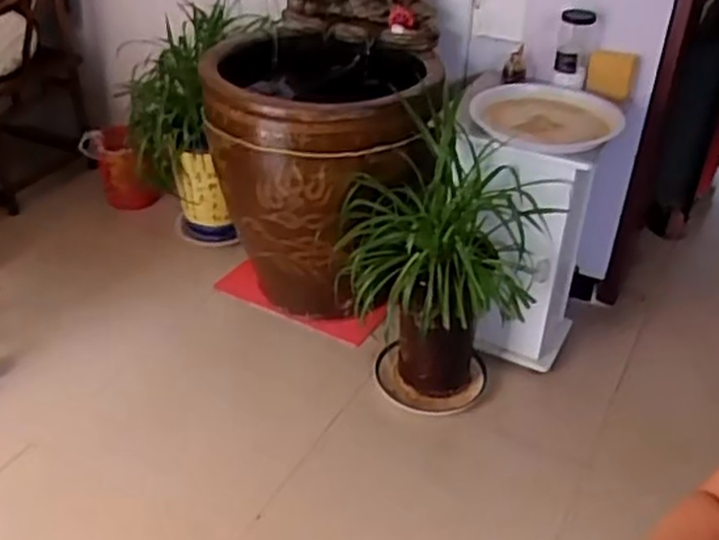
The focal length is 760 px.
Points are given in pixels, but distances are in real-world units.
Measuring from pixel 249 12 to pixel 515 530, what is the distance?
1651 millimetres

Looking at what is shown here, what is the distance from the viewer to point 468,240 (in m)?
1.75

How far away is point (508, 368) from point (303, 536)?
714 millimetres

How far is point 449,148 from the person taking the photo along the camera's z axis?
1.67m

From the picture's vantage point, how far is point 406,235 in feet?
5.63

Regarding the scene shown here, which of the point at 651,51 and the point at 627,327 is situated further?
the point at 627,327

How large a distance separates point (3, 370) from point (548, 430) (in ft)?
4.99

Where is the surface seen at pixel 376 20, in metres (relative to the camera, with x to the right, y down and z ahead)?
(0.046, -0.679, 2.068)

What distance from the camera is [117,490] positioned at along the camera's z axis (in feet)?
6.26

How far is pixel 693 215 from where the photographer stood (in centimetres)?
249.4

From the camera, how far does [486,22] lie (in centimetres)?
195.2

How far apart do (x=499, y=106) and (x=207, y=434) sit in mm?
1127

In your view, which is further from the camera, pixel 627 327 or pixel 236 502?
pixel 627 327

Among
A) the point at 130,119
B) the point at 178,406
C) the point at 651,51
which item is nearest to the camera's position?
the point at 651,51

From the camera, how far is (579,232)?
73.91 inches

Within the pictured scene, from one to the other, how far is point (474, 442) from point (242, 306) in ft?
2.88

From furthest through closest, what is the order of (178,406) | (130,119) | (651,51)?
(130,119), (178,406), (651,51)

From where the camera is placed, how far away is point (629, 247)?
241.6 centimetres

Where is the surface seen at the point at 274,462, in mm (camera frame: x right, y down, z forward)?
(-220, 495, 1965)

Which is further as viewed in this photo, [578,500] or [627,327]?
[627,327]

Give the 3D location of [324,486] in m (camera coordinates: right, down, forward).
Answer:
(-0.085, 0.523, 1.835)

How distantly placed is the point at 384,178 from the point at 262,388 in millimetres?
732

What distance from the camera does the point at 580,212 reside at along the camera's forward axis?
179.6 cm
